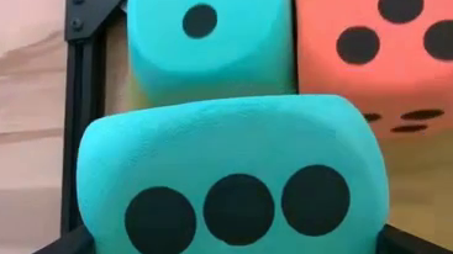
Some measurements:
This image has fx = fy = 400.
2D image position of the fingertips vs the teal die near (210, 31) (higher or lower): lower
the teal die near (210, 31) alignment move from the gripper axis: 6 mm left, then 51 mm up
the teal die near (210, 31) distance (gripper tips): 106 mm
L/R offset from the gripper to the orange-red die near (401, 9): 70 mm right
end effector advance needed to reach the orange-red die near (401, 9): 74 mm
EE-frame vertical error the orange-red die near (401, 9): 60 mm up
